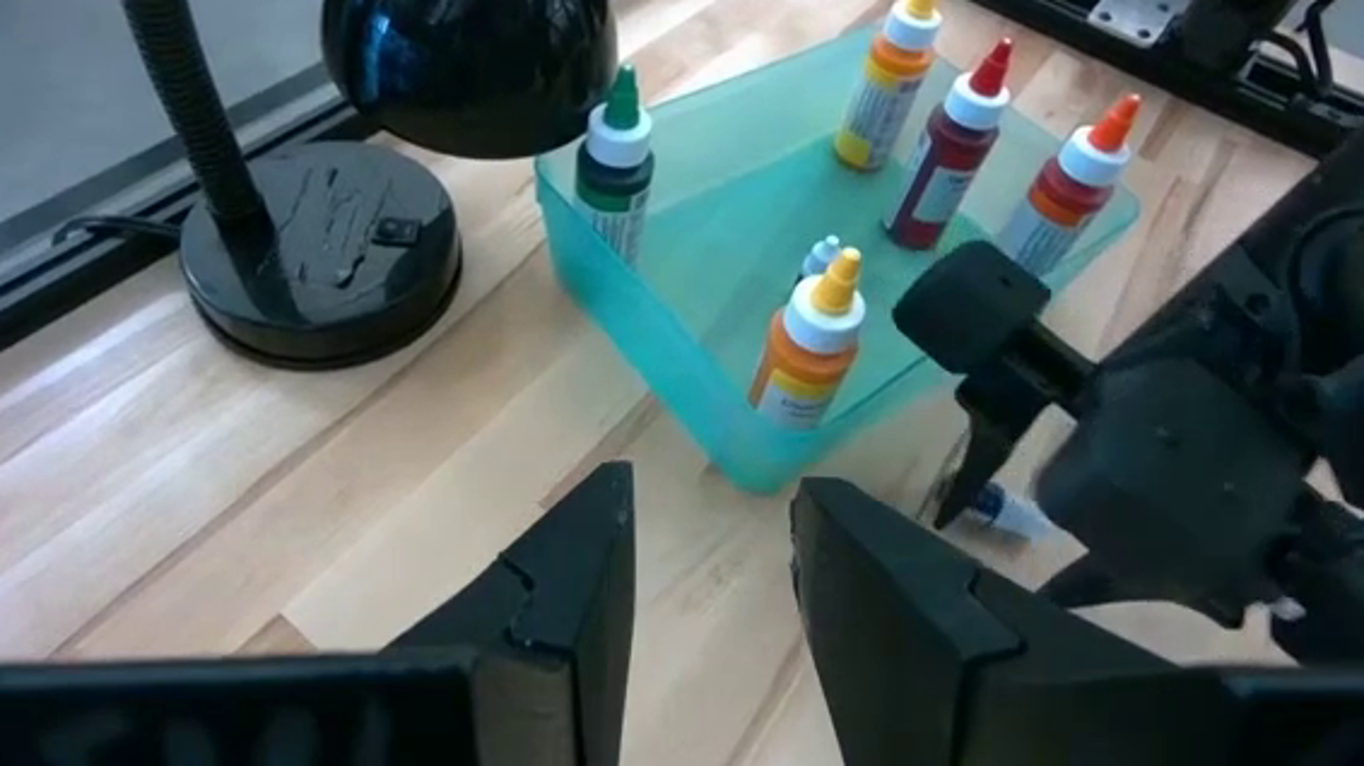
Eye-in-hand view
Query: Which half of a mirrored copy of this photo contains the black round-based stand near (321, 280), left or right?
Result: right
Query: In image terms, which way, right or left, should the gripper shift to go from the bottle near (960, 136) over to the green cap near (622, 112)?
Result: left
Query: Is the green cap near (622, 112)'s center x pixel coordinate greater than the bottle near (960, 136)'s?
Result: no
